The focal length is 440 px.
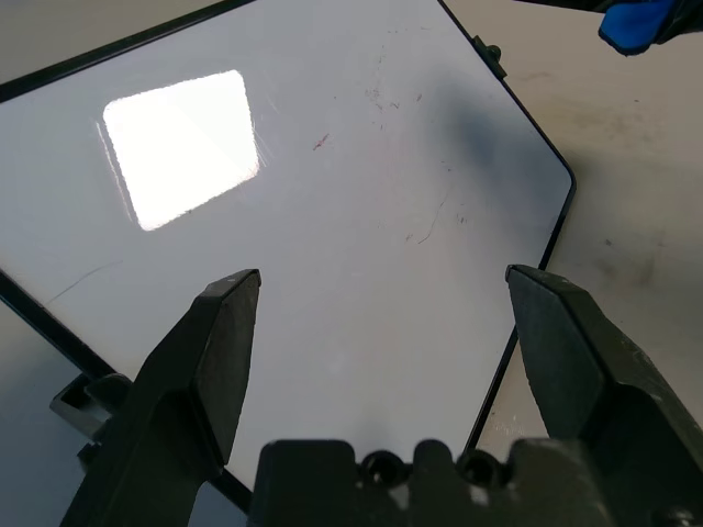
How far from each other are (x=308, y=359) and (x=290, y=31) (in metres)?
0.161

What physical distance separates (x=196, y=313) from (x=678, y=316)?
0.256 metres

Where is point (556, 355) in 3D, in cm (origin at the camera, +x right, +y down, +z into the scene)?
(4.3, 1.9, 9.1)

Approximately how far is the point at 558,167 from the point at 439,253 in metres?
0.159

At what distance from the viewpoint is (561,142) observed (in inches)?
14.51

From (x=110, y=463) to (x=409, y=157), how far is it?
19.8cm

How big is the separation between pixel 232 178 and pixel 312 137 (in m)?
0.047

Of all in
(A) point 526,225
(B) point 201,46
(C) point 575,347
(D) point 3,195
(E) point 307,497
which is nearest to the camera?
(E) point 307,497

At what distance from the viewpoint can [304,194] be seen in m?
0.184

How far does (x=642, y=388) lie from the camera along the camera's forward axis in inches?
2.74

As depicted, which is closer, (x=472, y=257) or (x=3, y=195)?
(x=3, y=195)

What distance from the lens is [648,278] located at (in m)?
0.255

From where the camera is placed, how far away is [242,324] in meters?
0.103

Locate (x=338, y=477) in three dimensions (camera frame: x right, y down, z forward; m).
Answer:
(-0.002, 0.028, 0.057)

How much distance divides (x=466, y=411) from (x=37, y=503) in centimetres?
17.4

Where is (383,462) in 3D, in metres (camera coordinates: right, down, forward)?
(0.004, 0.028, 0.060)

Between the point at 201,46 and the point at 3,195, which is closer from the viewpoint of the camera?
the point at 3,195

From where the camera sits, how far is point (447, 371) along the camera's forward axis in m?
0.192

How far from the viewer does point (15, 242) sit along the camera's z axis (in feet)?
0.405

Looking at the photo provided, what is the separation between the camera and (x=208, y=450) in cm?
8.2

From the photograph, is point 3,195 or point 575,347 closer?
point 575,347

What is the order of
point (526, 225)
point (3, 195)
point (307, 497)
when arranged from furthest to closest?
point (526, 225), point (3, 195), point (307, 497)

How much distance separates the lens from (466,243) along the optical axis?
9.04 inches
